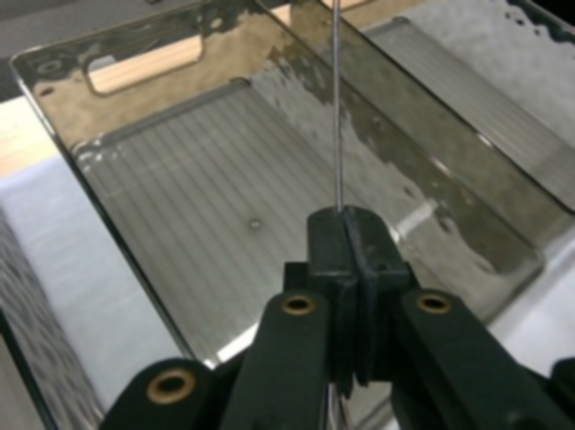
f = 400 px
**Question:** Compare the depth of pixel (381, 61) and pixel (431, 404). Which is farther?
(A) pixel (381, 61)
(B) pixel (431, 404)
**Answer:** (A) pixel (381, 61)

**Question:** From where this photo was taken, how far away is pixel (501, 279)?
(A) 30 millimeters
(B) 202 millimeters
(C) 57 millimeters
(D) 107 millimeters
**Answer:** (B) 202 millimeters

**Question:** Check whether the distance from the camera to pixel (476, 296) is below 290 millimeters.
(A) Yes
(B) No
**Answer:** (A) Yes

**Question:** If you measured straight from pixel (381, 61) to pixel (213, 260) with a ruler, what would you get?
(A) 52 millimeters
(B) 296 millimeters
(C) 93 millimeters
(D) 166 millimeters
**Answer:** (D) 166 millimeters

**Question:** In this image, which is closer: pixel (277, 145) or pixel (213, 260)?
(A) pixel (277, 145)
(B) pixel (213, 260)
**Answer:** (B) pixel (213, 260)

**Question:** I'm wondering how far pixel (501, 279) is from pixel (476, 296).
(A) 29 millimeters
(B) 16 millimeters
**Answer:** (A) 29 millimeters

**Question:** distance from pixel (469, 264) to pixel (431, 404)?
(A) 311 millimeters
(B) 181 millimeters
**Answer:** (B) 181 millimeters

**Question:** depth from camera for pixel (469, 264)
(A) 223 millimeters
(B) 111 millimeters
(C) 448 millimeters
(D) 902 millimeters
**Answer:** (A) 223 millimeters

